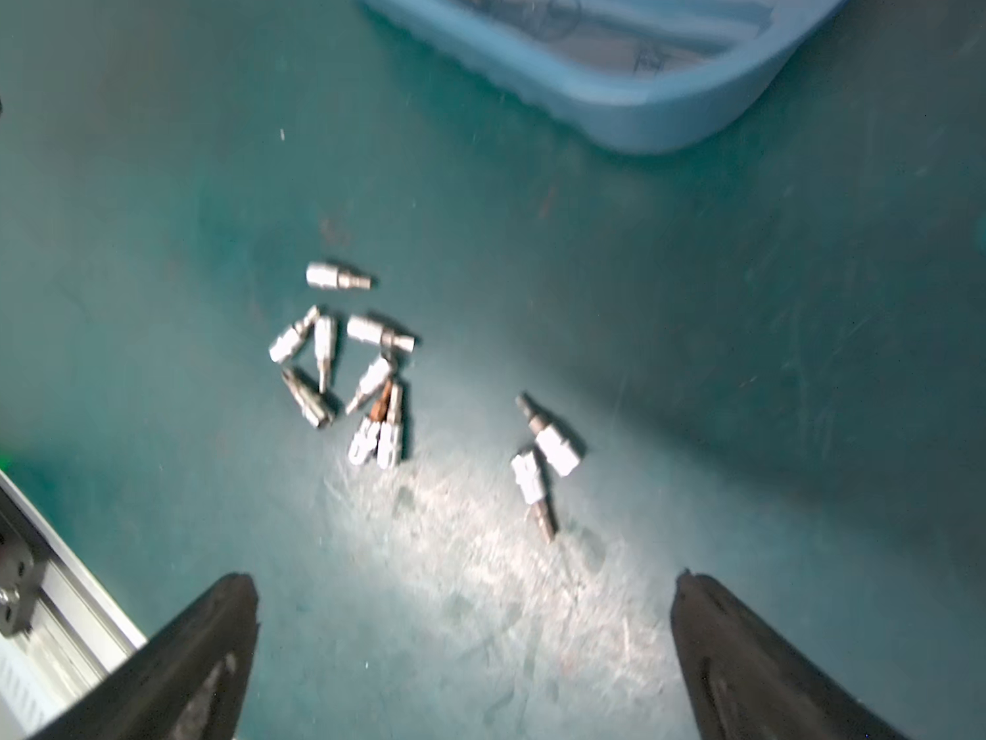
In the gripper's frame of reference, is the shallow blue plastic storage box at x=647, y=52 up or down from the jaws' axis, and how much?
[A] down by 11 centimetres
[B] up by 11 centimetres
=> [B] up by 11 centimetres
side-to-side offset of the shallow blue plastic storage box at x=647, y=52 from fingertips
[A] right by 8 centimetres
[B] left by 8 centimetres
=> [A] right by 8 centimetres
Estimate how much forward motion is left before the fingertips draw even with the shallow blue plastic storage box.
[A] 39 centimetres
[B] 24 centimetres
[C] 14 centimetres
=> [C] 14 centimetres
